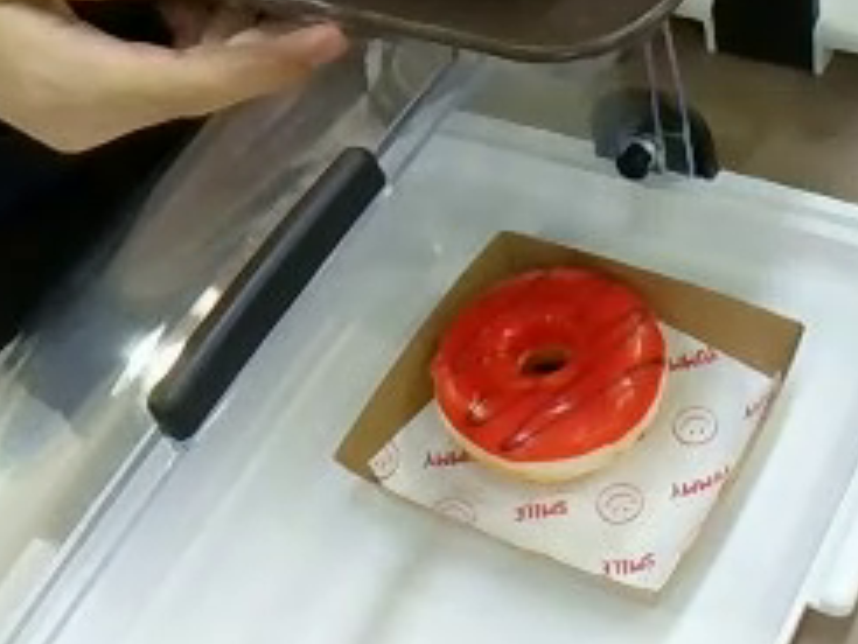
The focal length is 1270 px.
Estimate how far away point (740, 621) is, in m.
0.449
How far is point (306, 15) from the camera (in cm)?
37.5
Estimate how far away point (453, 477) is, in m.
0.495
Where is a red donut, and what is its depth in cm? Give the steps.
Location: (548, 372)
Opposite edges: (455, 433), (648, 312)
Size in pixels = √((648 - 455)² + (433 - 312)²) = 228 px
Actual size ≈ 8.9 cm
Distance from the camera = focal length × actual size / size in pixels = 1270 × 8.9 / 228 = 49.6 cm
